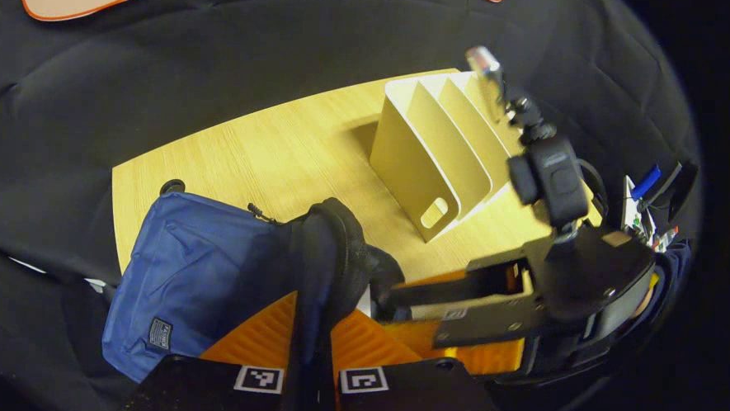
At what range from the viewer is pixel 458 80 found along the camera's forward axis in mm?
471

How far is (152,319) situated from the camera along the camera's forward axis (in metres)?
0.210

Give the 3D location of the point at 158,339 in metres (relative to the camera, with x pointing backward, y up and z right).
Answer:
(-0.200, -0.188, -0.226)

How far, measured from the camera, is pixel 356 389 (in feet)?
0.205

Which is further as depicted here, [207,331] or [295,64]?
[295,64]

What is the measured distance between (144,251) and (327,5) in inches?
21.05

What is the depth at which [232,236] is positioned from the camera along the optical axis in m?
0.303

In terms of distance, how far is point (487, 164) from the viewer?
0.477 m

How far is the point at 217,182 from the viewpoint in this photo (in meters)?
0.438

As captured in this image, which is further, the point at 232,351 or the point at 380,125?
the point at 380,125

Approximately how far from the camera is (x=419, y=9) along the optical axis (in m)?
0.444

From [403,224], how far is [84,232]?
747mm

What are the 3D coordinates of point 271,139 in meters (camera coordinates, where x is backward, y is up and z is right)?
(-0.513, 0.158, -0.192)

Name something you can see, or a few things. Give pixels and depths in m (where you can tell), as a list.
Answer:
- cream bookshelf (430, 153)
- wooden table (273, 153): 0.497 m
- blue schoolbag (190, 276): 0.260 m

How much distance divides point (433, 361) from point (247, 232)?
29.6cm

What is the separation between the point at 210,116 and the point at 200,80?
0.122 meters

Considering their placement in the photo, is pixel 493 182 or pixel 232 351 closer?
pixel 232 351

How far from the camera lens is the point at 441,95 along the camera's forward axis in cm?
48.0
